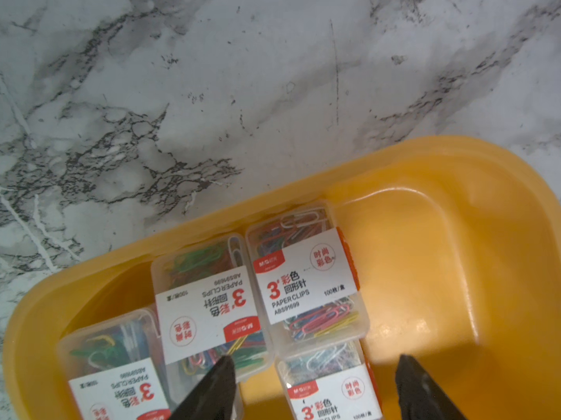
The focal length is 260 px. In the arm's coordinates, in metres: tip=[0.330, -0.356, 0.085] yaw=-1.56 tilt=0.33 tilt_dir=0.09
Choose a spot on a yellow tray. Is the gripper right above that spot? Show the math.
Yellow tray: at (448, 214)
Going straight down, the gripper lands at: (314, 318)
Error right in the image ≈ 0.076 m
Error up in the image ≈ 0.046 m
Image right, in the arm's axes = (cos(yaw), sin(yaw)) = (cos(-1.56), sin(-1.56)) = (0.011, -1.000)
Image up, in the arm's axes = (-sin(yaw), cos(yaw)) = (1.000, 0.011)
Move = error right × image right + error up × image up = 0.076 × (0.011, -1.000) + 0.046 × (1.000, 0.011) = (0.047, -0.075) m
New position = tip + move = (0.330, -0.356) + (0.047, -0.075) = (0.377, -0.431) m
Distance to move = √(0.047² + (-0.075)²) = 0.089 m
Lined up (within 0.02 m)? 0.089 ≥ 0.02, so no
